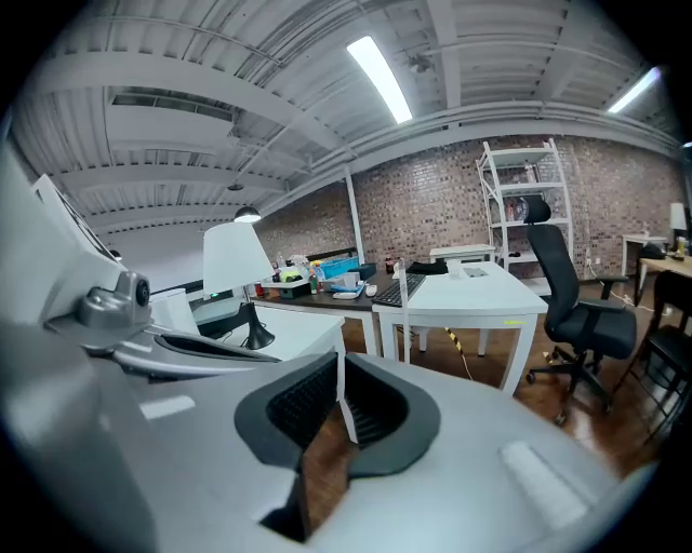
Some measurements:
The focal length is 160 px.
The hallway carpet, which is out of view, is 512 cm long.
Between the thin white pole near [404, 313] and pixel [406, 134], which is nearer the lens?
thin white pole near [404, 313]
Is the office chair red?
No, the office chair is black.
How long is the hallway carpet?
512 cm
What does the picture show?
A fisheye view of a workspace with white tables, a lamp, a black office chair and a shelf against a brick wall, seen past a grey device in the foreground.
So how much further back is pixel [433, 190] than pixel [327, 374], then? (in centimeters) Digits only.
211
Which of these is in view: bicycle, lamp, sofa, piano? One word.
Lamp
